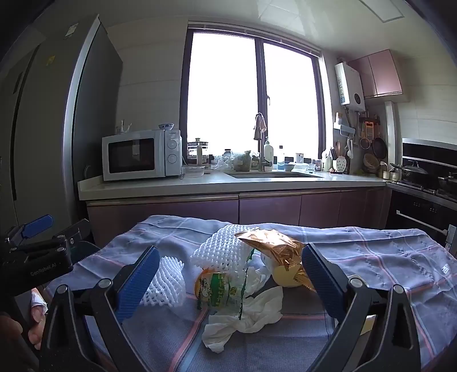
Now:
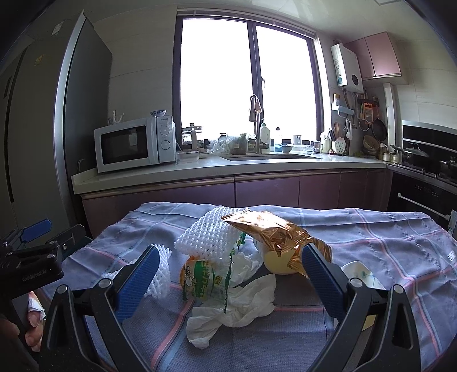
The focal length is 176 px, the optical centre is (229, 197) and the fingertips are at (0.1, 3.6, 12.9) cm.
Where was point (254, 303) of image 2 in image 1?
[265, 311]
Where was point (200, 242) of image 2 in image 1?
[215, 257]
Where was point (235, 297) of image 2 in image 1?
[248, 306]
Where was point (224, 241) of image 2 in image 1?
[238, 256]
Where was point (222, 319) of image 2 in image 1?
[236, 325]
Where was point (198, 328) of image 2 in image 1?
[214, 334]
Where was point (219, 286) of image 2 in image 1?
[234, 296]
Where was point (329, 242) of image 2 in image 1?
[329, 259]
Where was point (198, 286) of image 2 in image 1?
[214, 296]
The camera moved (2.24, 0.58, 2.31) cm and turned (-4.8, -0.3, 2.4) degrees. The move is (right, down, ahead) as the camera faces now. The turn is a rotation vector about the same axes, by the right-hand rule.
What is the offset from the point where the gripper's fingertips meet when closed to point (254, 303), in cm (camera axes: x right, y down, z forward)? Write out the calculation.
In image 1: (265, 311)
Lens distortion: too large to triangulate
Estimated depth ≈ 16.4 cm
Right of the camera ≈ 2.7 cm
Down from the camera ≈ 11.4 cm
From the fingertips = (right, down, depth) − fingertips = (2.7, 11.4, 16.4) − (0.1, 3.6, 12.9) = (2.6, 7.8, 3.5) cm
Between the fingers? no
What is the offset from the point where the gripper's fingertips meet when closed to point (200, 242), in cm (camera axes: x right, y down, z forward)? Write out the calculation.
In image 1: (215, 257)
Lens distortion: too large to triangulate
Estimated depth ≈ 21.6 cm
Right of the camera ≈ -3.8 cm
Down from the camera ≈ 5.7 cm
From the fingertips = (right, down, depth) − fingertips = (-3.8, 5.7, 21.6) − (0.1, 3.6, 12.9) = (-3.9, 2.1, 8.7) cm
Between the fingers? no
